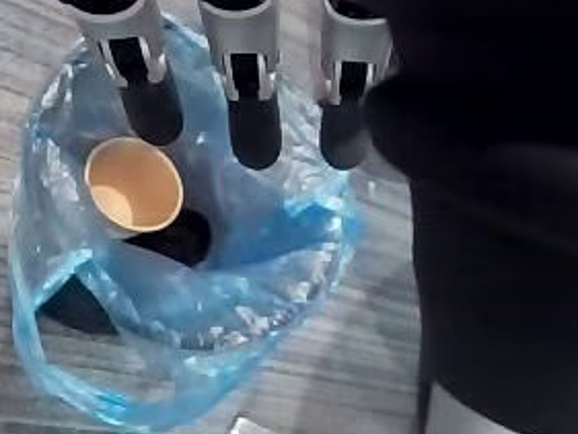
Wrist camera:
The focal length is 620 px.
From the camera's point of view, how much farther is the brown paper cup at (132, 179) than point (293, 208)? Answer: 3.7 inches
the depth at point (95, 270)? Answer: 14.9 inches
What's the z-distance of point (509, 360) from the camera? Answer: 2.3 inches
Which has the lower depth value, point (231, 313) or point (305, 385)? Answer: point (231, 313)
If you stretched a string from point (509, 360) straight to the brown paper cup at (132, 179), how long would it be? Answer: 21.6 inches
